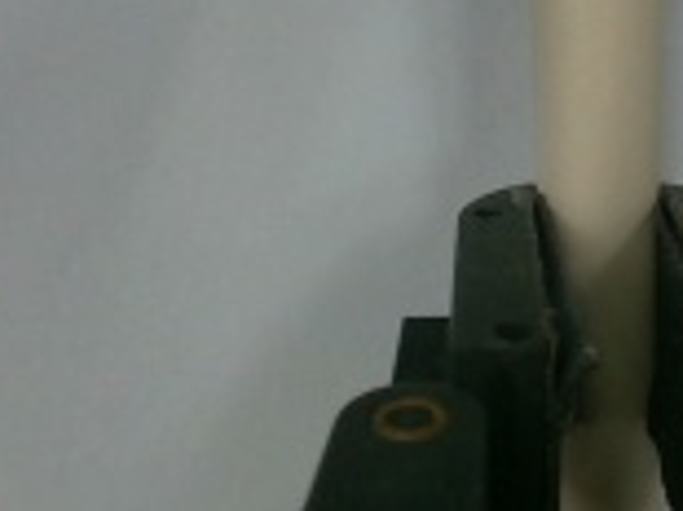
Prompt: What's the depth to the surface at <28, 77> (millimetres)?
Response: Roughly 130mm.

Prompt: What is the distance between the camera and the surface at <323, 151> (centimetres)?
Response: Maybe 12.1cm.

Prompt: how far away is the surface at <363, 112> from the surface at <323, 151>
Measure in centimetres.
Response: I get 0.7cm.

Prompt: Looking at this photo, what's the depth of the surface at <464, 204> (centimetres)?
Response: About 10.9cm.

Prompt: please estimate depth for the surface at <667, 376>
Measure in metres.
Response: 0.088m, roughly.

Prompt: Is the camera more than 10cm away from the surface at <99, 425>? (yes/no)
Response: Yes

